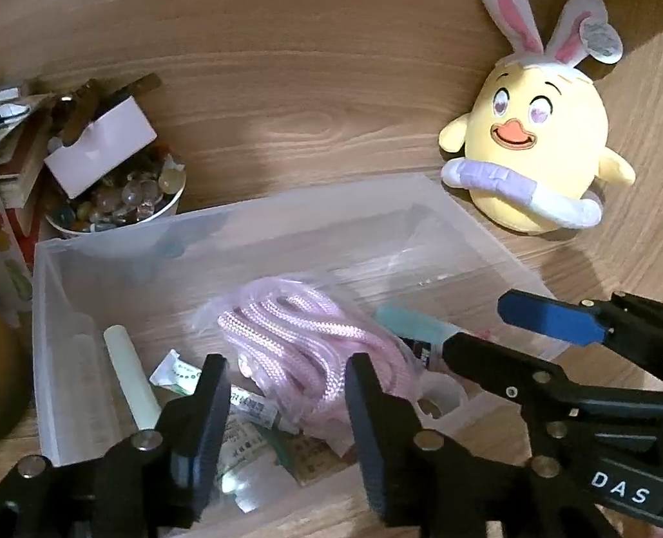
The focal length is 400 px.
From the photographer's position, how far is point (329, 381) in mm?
174

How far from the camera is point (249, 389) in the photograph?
21.0 centimetres

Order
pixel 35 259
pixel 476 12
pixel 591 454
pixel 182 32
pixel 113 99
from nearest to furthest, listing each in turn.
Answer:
pixel 591 454, pixel 35 259, pixel 113 99, pixel 182 32, pixel 476 12

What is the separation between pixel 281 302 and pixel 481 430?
0.148 metres

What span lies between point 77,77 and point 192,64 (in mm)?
92

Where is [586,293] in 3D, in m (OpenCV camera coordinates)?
(0.256, 0.024, 0.336)

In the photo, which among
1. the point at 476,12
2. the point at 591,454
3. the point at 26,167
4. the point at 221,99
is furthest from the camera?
the point at 476,12

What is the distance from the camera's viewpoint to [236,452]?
142 mm

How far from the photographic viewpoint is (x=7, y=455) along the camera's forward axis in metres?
0.147

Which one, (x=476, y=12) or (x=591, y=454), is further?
(x=476, y=12)

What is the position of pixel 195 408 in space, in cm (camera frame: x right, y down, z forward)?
(-3.4, 3.5, 9.1)

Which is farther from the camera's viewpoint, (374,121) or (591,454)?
(374,121)

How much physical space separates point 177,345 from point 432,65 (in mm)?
348

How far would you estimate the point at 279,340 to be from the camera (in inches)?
7.64

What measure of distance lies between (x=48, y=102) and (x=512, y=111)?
38.4 centimetres

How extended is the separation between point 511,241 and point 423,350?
0.676 feet

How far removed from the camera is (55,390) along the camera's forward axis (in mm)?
123

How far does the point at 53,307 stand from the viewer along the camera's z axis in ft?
0.516

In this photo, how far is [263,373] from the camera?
19.8 centimetres

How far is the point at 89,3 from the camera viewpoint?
7.67 inches

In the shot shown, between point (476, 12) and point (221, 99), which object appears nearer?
point (221, 99)

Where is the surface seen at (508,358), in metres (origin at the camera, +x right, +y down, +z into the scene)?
(0.070, 0.034, 0.141)

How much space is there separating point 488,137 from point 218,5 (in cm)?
26.5
